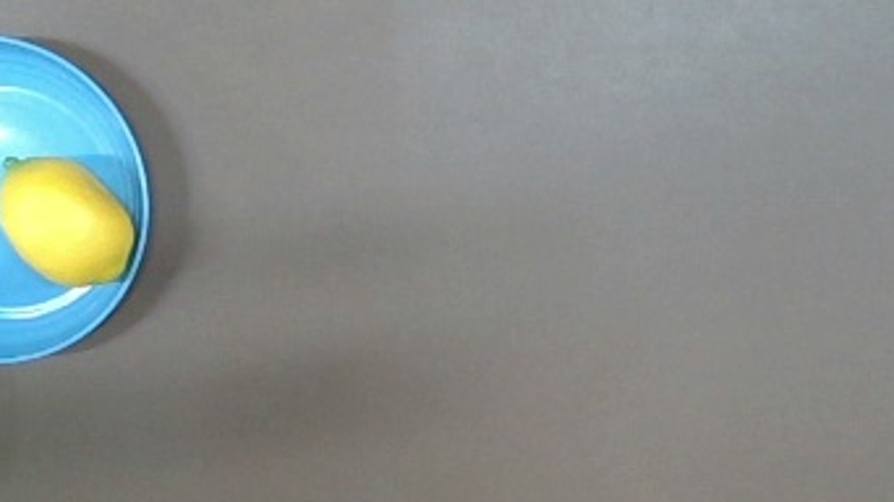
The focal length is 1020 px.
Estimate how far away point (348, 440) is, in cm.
65.0
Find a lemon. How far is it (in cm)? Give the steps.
Location: (64, 220)
Endpoints: (6, 164), (119, 277)
Apparent size = √((119 - 6)² + (277 - 164)²) = 160 px
Actual size ≈ 9.5 cm
Distance = focal length · actual size / apparent size = 1020 · 9.5 / 160 = 60.6 cm
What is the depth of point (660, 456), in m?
0.64
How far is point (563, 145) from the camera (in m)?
0.62
